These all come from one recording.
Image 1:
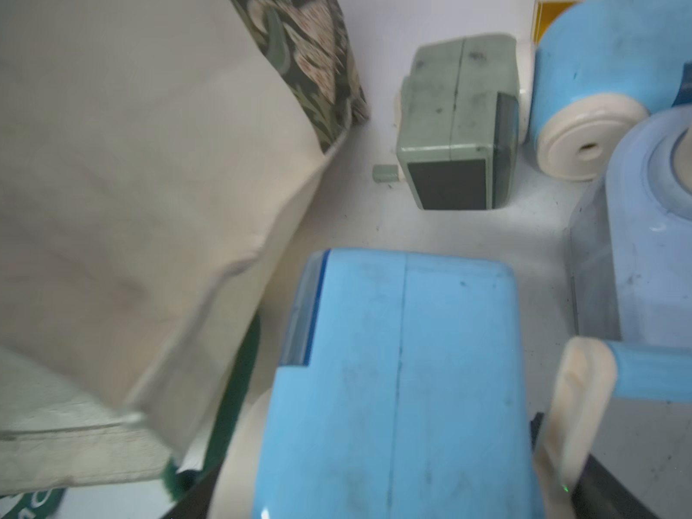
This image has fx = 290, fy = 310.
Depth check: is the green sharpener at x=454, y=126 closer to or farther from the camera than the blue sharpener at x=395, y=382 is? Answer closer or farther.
farther
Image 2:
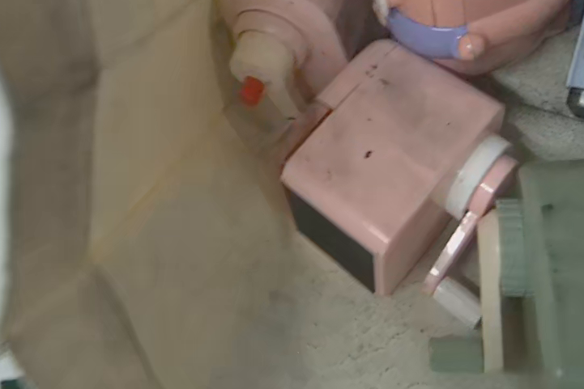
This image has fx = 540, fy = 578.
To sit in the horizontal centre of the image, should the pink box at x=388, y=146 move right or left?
left
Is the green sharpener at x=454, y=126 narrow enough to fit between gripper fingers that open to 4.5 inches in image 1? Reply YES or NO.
YES
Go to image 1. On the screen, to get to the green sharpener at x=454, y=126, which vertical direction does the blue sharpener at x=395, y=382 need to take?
up
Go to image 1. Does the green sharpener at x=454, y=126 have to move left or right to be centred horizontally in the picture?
left
